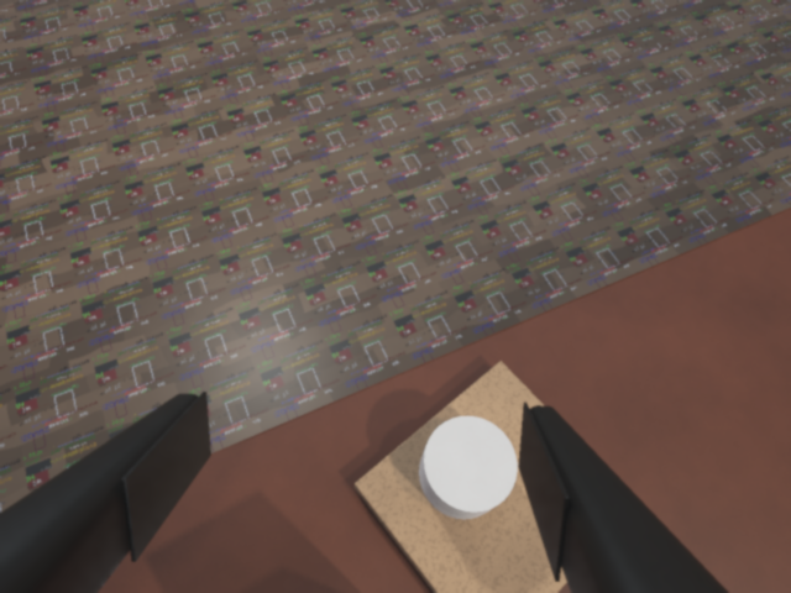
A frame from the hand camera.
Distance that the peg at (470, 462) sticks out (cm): 3.0 centimetres
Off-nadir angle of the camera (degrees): 29 deg
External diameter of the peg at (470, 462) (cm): 4.5 centimetres
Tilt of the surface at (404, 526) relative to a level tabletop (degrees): 0 deg
